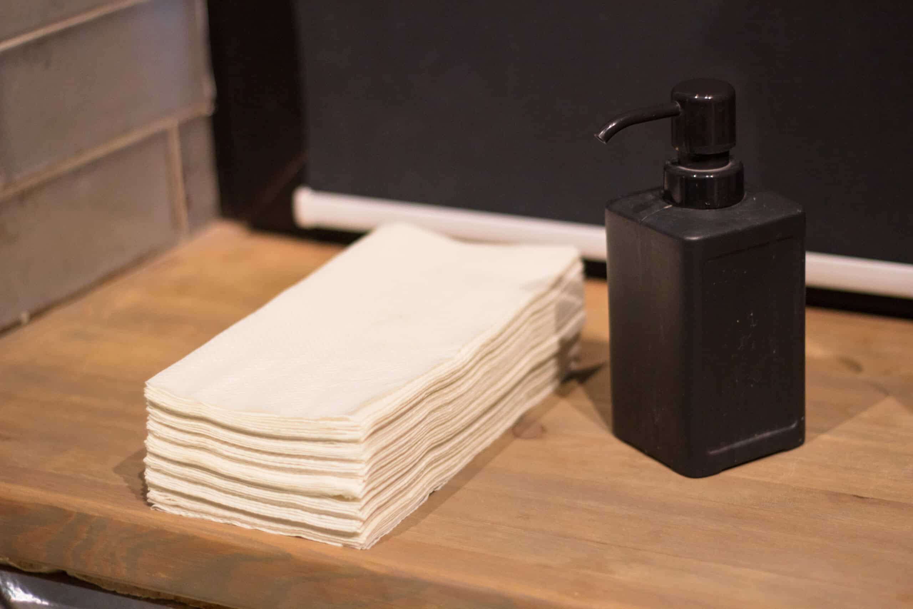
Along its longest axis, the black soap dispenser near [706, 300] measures 16.9 centimetres.
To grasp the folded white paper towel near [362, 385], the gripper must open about 10.9 centimetres.
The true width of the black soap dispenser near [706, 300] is 8.4 centimetres.
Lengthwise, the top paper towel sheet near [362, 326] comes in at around 20.5 centimetres.
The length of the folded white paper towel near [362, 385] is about 20.9 centimetres.
